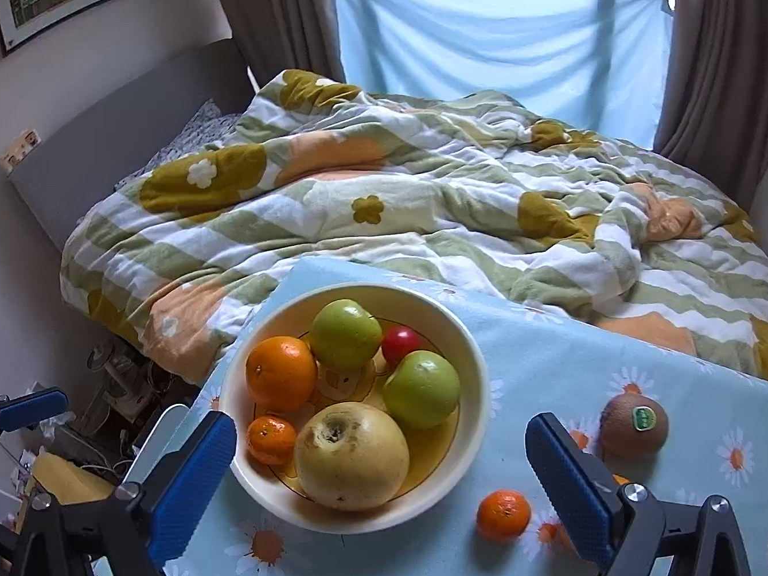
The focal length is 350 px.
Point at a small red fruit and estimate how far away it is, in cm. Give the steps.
Position in the image: (400, 341)
Edge pixels: (383, 354), (414, 332)
Size in the image = √((414 - 383)² + (354 - 332)²) = 38 px
True size ≈ 3.0 cm
Distance from the camera = focal length · true size / size in the image = 350 · 3.0 / 38 = 27.6 cm
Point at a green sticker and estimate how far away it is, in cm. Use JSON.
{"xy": [642, 416], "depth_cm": 19.4}
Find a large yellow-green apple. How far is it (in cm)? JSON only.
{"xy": [349, 450], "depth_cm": 18.3}
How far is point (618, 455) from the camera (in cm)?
21.2
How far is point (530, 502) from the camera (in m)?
0.208
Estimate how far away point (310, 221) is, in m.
0.698
